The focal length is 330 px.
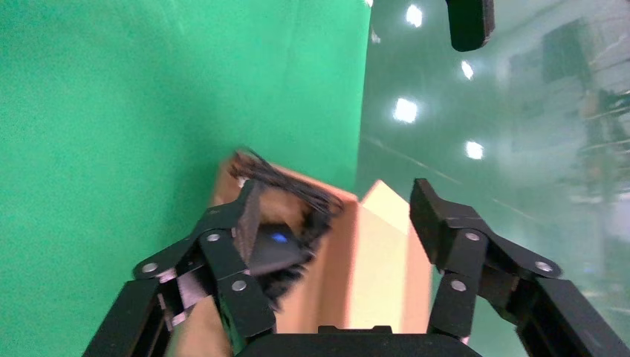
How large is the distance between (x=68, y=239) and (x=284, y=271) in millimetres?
221

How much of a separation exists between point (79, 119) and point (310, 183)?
260 mm

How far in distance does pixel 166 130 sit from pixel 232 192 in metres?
0.103

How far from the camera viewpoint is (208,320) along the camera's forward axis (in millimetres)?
351

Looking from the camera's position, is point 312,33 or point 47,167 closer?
point 47,167

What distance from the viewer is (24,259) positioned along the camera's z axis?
281 millimetres

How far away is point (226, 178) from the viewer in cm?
38.5

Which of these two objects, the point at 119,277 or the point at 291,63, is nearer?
the point at 119,277

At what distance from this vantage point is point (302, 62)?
1.639ft

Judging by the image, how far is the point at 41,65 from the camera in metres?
0.312

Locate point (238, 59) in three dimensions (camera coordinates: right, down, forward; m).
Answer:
(-0.107, -0.165, 0.437)

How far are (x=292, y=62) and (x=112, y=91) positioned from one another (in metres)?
0.246

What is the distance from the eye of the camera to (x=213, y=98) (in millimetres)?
408

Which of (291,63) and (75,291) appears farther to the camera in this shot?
(291,63)

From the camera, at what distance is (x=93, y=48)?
0.340 metres

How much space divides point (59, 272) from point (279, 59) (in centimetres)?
36.7

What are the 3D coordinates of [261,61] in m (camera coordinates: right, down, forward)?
(-0.078, -0.171, 0.458)

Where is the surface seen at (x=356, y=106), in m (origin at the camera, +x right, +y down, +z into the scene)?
(0.066, -0.128, 0.552)

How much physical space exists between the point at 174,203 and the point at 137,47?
0.598ft

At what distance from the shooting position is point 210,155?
1.290 ft

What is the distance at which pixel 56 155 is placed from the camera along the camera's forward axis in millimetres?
306
